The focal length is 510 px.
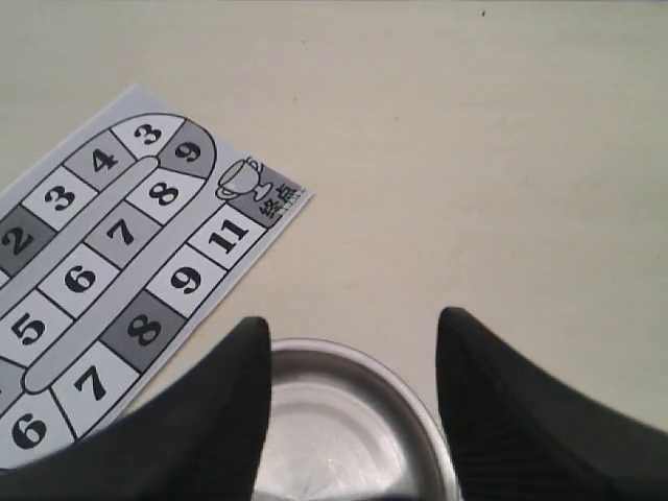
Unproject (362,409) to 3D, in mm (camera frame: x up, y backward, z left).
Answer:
(-116, -333, -19)

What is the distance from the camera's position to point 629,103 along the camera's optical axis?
18.19 inches

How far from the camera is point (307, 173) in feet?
1.411

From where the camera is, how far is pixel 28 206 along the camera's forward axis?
418mm

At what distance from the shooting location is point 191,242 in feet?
1.313

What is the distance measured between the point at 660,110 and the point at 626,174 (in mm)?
85

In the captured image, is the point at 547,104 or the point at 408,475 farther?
the point at 547,104

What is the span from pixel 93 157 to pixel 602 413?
17.64 inches

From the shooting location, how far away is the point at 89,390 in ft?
1.139

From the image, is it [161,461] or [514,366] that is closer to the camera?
[161,461]

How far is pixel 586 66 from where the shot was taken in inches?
19.11

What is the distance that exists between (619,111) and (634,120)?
0.015 metres

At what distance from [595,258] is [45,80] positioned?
50.2 centimetres

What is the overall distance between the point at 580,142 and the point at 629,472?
432 millimetres

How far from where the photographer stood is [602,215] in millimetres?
406

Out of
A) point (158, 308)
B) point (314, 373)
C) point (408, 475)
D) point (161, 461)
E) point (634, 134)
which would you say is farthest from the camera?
point (634, 134)

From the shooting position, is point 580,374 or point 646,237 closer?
point 580,374

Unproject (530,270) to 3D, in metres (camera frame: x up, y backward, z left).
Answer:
(-0.030, -0.384, -0.147)

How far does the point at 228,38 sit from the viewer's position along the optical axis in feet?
1.679

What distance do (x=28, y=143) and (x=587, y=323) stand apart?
1.544 feet

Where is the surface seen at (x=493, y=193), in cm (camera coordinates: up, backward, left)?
(3.0, -41.7, -12.9)

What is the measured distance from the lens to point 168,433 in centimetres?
7.2

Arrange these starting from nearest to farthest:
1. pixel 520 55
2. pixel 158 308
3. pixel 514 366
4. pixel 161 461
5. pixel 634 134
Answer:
pixel 161 461 < pixel 514 366 < pixel 158 308 < pixel 634 134 < pixel 520 55
